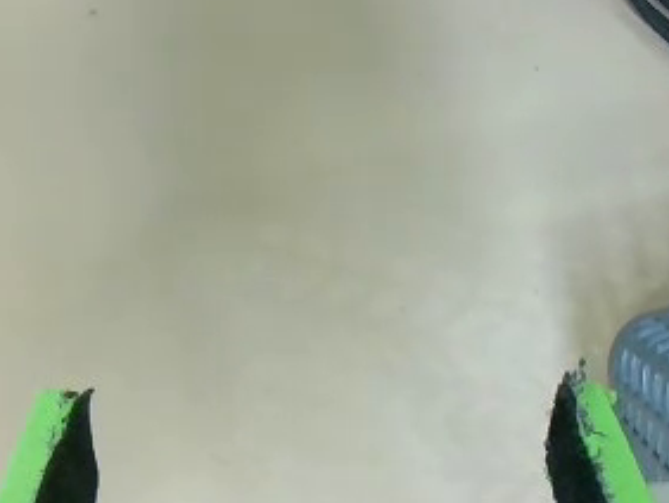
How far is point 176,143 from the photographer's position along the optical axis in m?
0.304

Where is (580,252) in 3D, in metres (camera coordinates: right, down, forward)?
(0.092, 0.001, 0.313)

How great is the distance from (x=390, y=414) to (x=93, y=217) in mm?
132

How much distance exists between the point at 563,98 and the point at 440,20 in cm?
5.4

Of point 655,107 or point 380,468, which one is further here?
point 380,468

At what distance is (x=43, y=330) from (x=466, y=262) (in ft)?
0.527

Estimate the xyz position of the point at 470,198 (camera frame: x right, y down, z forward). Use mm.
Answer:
(49, -19, 309)

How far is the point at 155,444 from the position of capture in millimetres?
322

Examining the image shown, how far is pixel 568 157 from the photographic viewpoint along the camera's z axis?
1.007 feet

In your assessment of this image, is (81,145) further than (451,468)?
No

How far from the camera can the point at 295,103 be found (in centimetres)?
30.2

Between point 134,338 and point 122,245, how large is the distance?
0.035 metres

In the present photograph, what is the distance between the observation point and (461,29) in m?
0.299

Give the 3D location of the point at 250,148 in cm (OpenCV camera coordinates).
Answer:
(-3.0, -3.7, 30.4)

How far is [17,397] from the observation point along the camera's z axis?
31.8 cm

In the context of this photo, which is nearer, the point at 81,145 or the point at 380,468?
the point at 81,145

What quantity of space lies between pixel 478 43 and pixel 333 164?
0.224ft

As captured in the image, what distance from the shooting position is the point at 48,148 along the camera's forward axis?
0.995 feet

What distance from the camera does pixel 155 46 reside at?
29.8 cm

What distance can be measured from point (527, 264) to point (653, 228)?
51 mm

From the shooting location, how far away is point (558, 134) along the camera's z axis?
0.306 m
